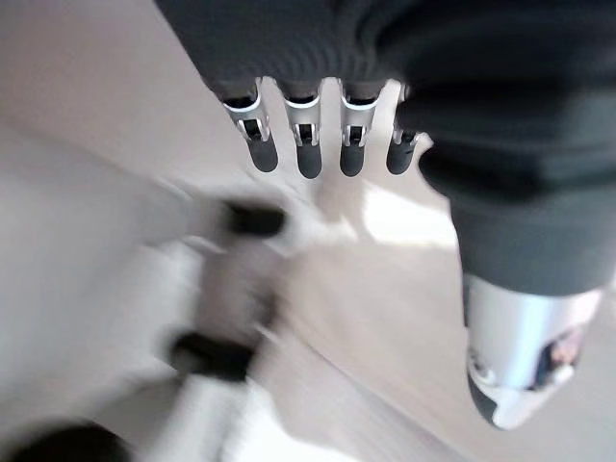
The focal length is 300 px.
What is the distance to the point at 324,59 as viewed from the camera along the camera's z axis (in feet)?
0.23

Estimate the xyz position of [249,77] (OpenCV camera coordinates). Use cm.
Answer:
(-1.8, -4.8, 8.5)

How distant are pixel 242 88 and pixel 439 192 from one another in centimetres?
6.7

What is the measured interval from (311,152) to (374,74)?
107 millimetres

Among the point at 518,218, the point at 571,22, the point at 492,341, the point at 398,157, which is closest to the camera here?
the point at 571,22

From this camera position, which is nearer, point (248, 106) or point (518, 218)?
point (518, 218)

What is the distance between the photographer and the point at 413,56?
5.9 centimetres

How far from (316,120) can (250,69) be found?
3.10 inches

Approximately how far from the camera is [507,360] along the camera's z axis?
0.301 ft

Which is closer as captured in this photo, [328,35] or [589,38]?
[589,38]

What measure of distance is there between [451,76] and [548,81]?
0.02 metres

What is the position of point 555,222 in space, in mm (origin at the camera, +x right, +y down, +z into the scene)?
(48, -5, 61)

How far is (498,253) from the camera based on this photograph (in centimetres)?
7.3

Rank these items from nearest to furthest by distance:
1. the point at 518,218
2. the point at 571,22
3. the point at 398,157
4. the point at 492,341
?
the point at 571,22 → the point at 518,218 → the point at 492,341 → the point at 398,157

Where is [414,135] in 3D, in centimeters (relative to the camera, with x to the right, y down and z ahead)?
(4.4, -5.0, 13.4)

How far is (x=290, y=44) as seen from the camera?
6.9cm

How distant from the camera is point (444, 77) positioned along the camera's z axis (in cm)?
5.8

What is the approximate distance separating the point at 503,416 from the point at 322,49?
0.419 feet

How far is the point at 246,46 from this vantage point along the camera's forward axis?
7.2 cm

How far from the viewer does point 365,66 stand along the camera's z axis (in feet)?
0.23

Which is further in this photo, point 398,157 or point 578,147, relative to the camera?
point 398,157

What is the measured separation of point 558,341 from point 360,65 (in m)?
0.09

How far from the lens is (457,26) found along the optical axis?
0.05m
